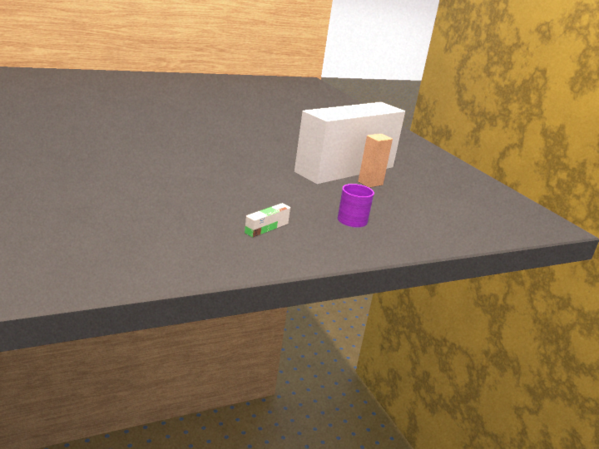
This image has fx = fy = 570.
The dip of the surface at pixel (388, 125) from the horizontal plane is 90°.
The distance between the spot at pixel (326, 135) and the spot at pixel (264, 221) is 16.7 centimeters.
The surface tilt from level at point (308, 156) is 90°.
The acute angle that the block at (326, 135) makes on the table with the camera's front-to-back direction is 45°.
